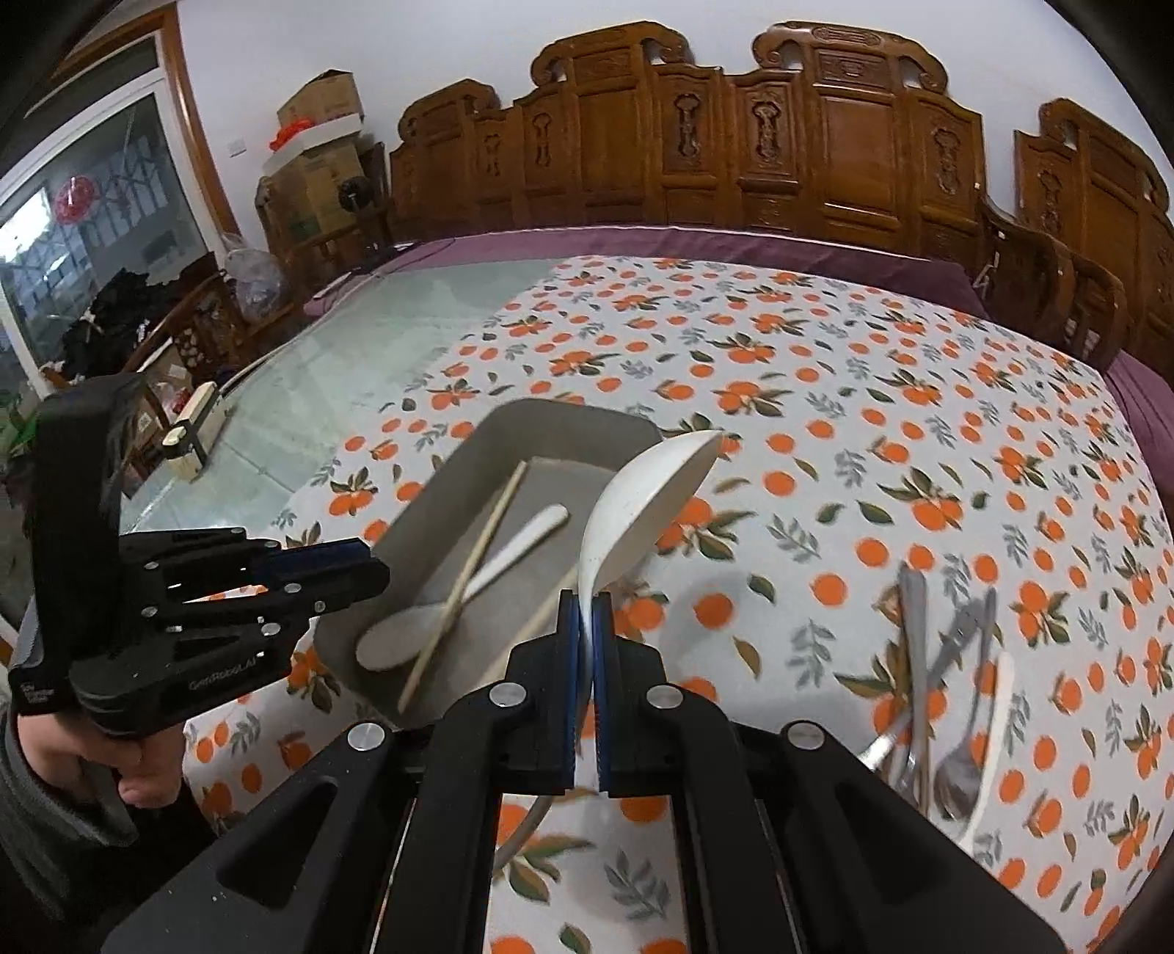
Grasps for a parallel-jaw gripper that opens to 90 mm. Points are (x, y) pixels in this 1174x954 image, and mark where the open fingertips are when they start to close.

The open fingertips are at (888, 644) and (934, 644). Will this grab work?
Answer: Yes

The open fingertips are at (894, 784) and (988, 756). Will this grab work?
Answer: No

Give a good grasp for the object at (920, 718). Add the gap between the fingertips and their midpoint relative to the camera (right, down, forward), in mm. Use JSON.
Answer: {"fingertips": [[883, 648], [938, 649]], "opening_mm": 35, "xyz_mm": [171, 80, 180]}

